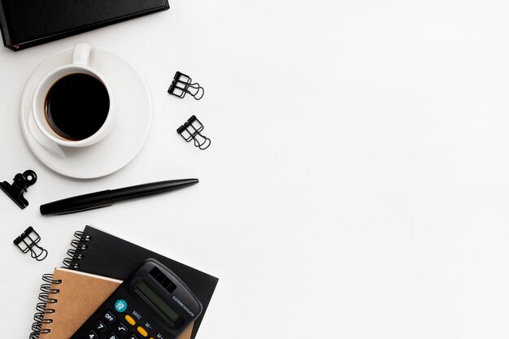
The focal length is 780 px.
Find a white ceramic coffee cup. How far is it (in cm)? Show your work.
Pixel: (58, 75)
Opposite edges: (65, 145), (76, 44)
Size in pixels = sqrt((76 - 65)^2 + (145 - 44)^2) = 102 px
True size ≈ 8.4 cm
Distance = focal length * true size / size in pixels = 780 * 8.4 / 102 = 64.2 cm
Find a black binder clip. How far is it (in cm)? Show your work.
Pixel: (185, 87)
Opposite edges: (171, 81), (203, 93)
Size in pixels = sqrt((203 - 171)^2 + (93 - 81)^2) = 34 px
True size ≈ 3.1 cm
Distance = focal length * true size / size in pixels = 780 * 3.1 / 34 = 71.1 cm
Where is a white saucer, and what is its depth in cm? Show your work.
Pixel: (118, 136)
Opposite edges: (46, 165), (139, 74)
Size in pixels = sqrt((139 - 46)^2 + (165 - 74)^2) = 130 px
True size ≈ 11.2 cm
Distance = focal length * true size / size in pixels = 780 * 11.2 / 130 = 67.2 cm
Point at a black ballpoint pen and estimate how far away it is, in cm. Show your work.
Pixel: (111, 197)
Opposite edges: (41, 211), (197, 180)
Size in pixels = sqrt((197 - 41)^2 + (211 - 180)^2) = 159 px
True size ≈ 13.9 cm
Distance = focal length * true size / size in pixels = 780 * 13.9 / 159 = 68.2 cm
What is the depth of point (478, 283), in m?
0.74
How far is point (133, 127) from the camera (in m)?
0.68
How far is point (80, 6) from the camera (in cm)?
67.8
